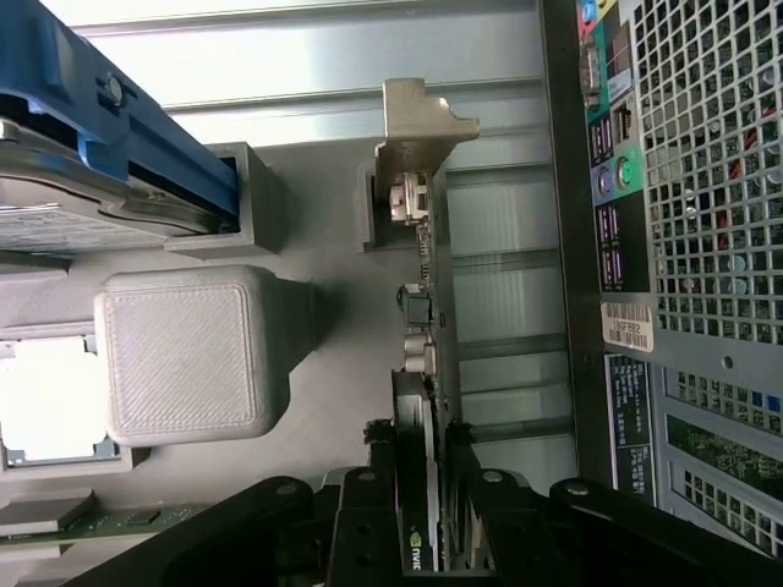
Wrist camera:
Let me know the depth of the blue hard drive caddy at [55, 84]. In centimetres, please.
About 7.2 cm from the camera.
